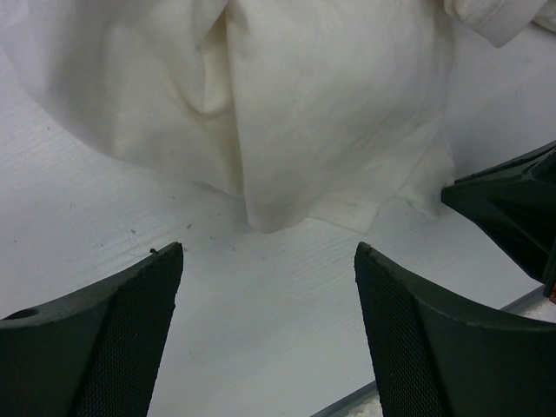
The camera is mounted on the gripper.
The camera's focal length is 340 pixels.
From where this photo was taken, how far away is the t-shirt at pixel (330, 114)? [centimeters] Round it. 16
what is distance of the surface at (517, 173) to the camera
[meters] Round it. 0.17
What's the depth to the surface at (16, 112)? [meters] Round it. 0.17
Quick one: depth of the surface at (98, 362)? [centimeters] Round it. 8
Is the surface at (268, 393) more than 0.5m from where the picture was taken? nope
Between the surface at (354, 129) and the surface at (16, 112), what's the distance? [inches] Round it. 7
